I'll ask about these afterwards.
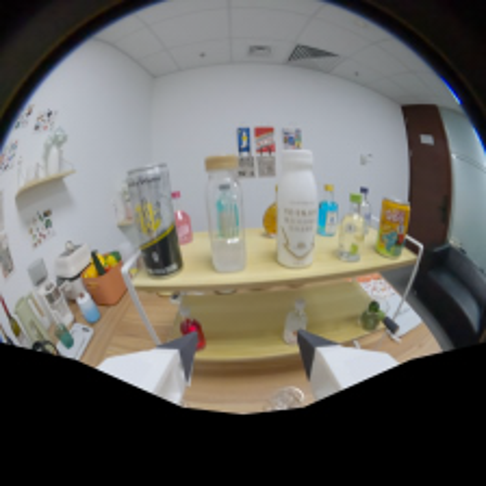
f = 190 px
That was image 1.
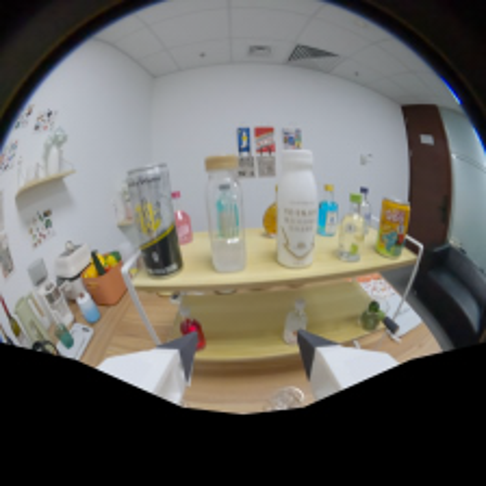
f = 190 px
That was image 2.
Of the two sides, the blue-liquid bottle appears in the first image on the right.
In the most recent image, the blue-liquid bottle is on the right.
